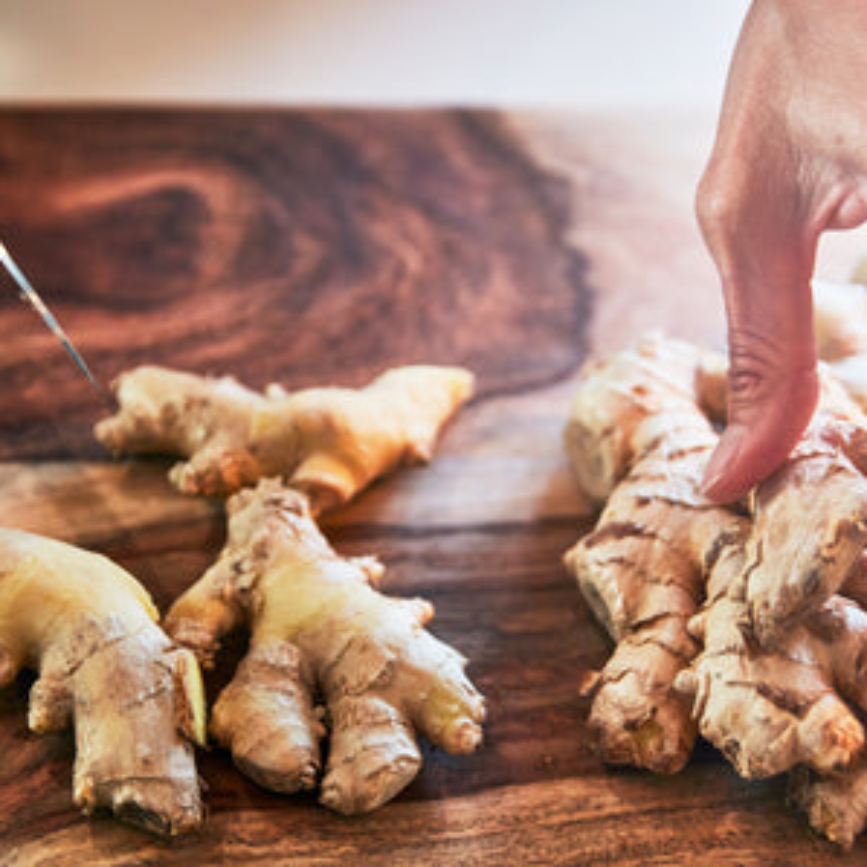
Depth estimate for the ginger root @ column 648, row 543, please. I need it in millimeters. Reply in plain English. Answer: In camera coordinates, the ginger root @ column 648, row 543 has a depth of 453 mm.
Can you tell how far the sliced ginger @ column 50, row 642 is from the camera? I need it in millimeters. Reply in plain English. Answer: The range from the camera to the sliced ginger @ column 50, row 642 is 440 mm.
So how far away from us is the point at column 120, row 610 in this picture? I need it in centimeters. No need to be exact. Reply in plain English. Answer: The point at column 120, row 610 has a depth from the camera of 44 cm.
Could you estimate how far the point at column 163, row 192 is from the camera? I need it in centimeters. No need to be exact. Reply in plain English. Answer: The camera sees the point at column 163, row 192 at a depth of 65 cm.
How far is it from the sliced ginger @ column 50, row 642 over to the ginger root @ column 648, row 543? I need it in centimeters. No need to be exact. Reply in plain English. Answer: Measured in 3D, the distance from the sliced ginger @ column 50, row 642 to the ginger root @ column 648, row 543 is 14 cm.
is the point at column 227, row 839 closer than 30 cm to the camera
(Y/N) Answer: N
